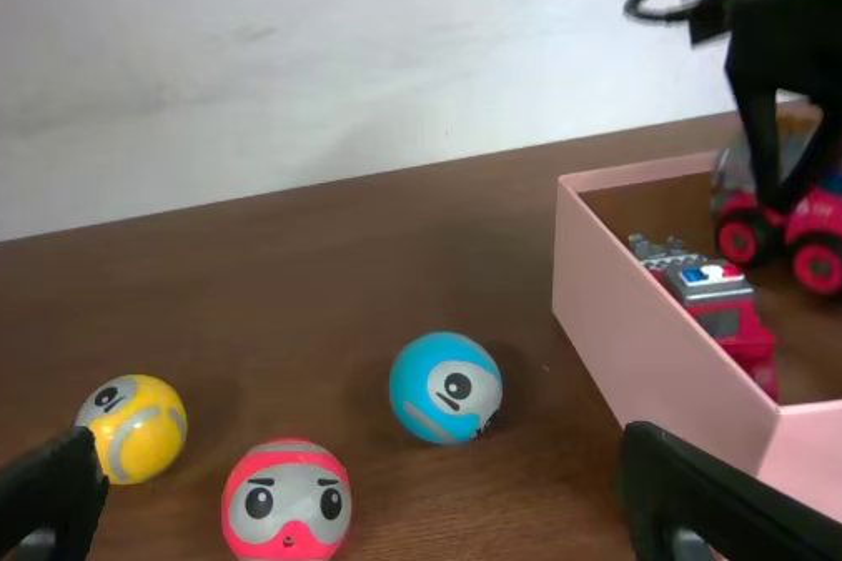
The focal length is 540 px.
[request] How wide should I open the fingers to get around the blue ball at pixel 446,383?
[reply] roughly 5.6 cm
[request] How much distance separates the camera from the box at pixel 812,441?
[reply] roughly 17.3 cm
